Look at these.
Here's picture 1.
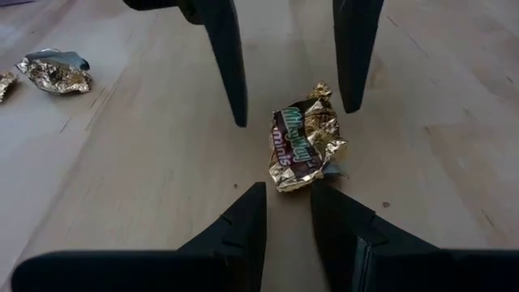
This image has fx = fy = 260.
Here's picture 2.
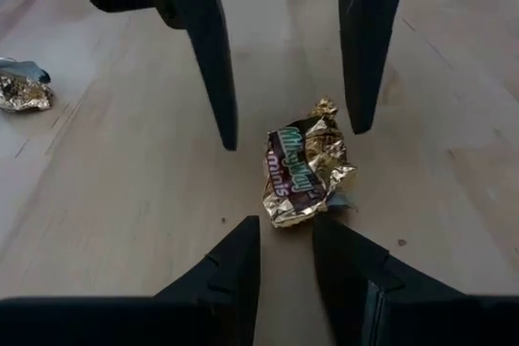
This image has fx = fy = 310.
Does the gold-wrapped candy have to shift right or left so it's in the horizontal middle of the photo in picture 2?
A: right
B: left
A
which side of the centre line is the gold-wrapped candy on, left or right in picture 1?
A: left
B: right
A
